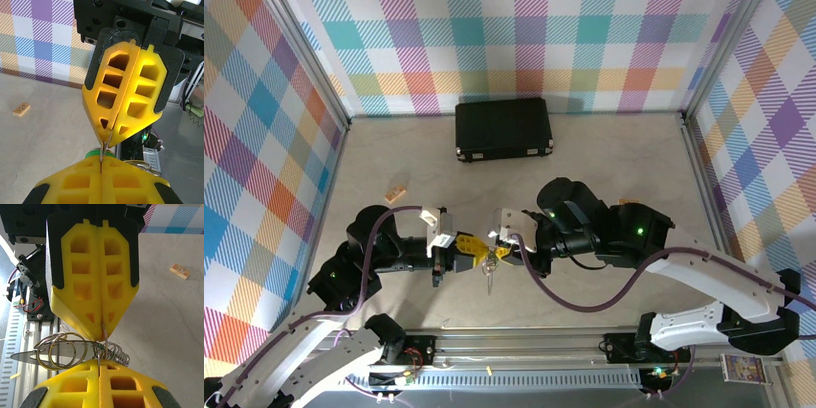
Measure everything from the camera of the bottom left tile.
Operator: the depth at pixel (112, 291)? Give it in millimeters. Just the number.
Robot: 101
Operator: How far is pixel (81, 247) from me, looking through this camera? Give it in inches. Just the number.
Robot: 3.6
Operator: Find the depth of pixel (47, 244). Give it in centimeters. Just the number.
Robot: 8.6
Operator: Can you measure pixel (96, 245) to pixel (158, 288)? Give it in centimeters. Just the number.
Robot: 48.2
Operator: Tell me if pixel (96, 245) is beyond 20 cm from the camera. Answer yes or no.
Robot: no
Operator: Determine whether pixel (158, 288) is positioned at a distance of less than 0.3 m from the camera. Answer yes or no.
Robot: no
